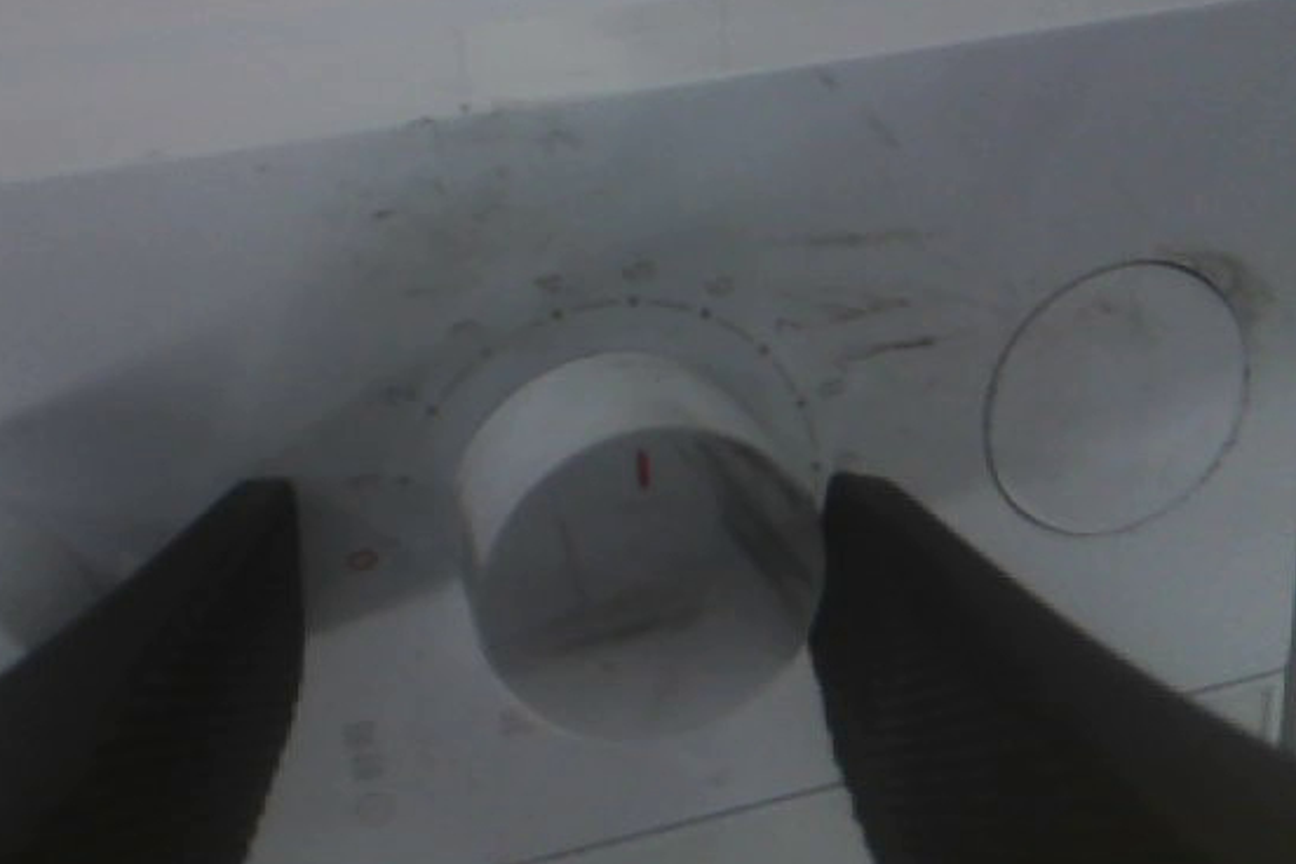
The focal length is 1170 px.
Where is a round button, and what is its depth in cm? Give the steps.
Pixel: (1118, 390)
Opposite edges: (992, 460), (1239, 336)
Apparent span = √((1239 − 992)² + (460 − 336)²) = 276 px
True span ≈ 3.4 cm
Depth = focal length × true span / apparent span = 1170 × 3.4 / 276 = 14.4 cm
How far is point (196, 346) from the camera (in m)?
0.117
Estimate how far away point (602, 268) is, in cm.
12.4
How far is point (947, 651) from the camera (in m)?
0.088
